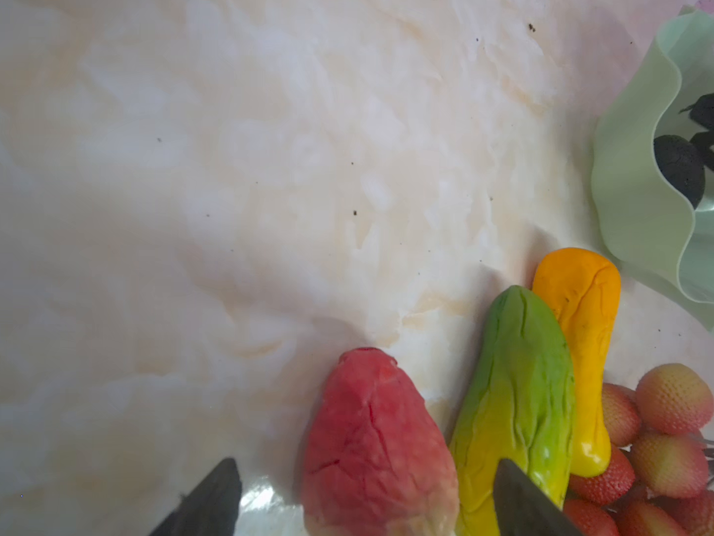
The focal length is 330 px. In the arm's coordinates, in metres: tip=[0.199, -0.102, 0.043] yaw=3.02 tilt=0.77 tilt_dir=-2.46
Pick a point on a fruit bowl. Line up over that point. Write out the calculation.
Fruit bowl: at (677, 246)
Where the gripper would land: (351, 470)
Error right in the picture ~ 0.217 m
Error up in the picture ~ 0.080 m
Picture right, in the arm's axes = (cos(yaw), sin(yaw)) = (cos(3.02), sin(3.02)) = (-0.993, 0.121)
Picture up, in the arm's axes = (-sin(yaw), cos(yaw)) = (-0.121, -0.993)
Move = error right * picture right + error up * picture up = 0.217 * (-0.993, 0.121) + 0.080 * (-0.121, -0.993) = (-0.225, -0.053) m
Target = tip + move = (0.199, -0.102) + (-0.225, -0.053) = (-0.026, -0.155) m
Length of the move = sqrt((-0.225)**2 + (-0.053)**2) = 0.231 m
Lined up already (within 0.02 m)? 0.231 >= 0.02, so no
